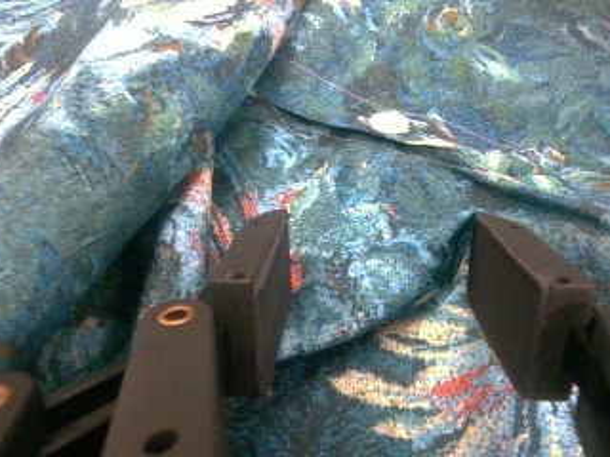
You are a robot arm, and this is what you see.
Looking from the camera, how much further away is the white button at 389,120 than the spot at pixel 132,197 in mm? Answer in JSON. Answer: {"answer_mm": 42}
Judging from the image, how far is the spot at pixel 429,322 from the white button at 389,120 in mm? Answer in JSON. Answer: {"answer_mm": 70}
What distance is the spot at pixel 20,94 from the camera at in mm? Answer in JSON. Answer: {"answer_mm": 110}
